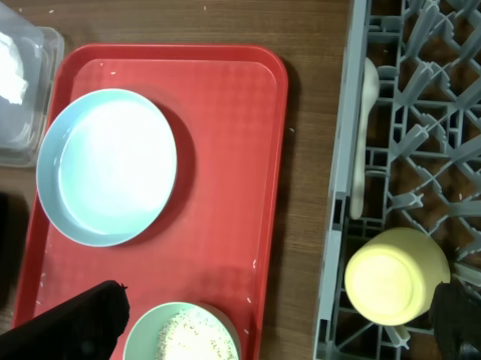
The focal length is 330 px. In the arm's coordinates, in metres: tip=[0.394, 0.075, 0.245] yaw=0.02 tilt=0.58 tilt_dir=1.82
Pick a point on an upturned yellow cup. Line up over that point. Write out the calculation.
Upturned yellow cup: pixel (396, 278)
Going straight down, the gripper lands at: (312, 243)
Error right in the image ≈ 0.063 m
Error up in the image ≈ -0.017 m
Image right, in the arm's axes = (cos(yaw), sin(yaw)) = (cos(0.02), sin(0.02)) = (1.000, 0.020)
Image up, in the arm's axes = (-sin(yaw), cos(yaw)) = (-0.020, 1.000)
Move = error right * image right + error up * image up = 0.063 * (1.000, 0.020) + (-0.017) * (-0.020, 1.000) = (0.063, -0.016) m
Goal = tip + move = (0.394, 0.075) + (0.063, -0.016) = (0.457, 0.059) m
Length of the move = sqrt(0.063^2 + (-0.016)^2) = 0.065 m
Lined up to begin with (within 0.02 m)? 0.065 >= 0.02, so no
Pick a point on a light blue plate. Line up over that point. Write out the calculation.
Light blue plate: pixel (107, 164)
Going straight down, the gripper lands at: (312, 243)
Error right in the image ≈ -0.244 m
Error up in the image ≈ 0.088 m
Image right, in the arm's axes = (cos(yaw), sin(yaw)) = (cos(0.02), sin(0.02)) = (1.000, 0.020)
Image up, in the arm's axes = (-sin(yaw), cos(yaw)) = (-0.020, 1.000)
Move = error right * image right + error up * image up = -0.244 * (1.000, 0.020) + 0.088 * (-0.020, 1.000) = (-0.246, 0.083) m
Goal = tip + move = (0.394, 0.075) + (-0.246, 0.083) = (0.148, 0.158) m
Length of the move = sqrt((-0.246)^2 + 0.083^2) = 0.260 m
Lined up to begin with (within 0.02 m)? 0.260 >= 0.02, so no
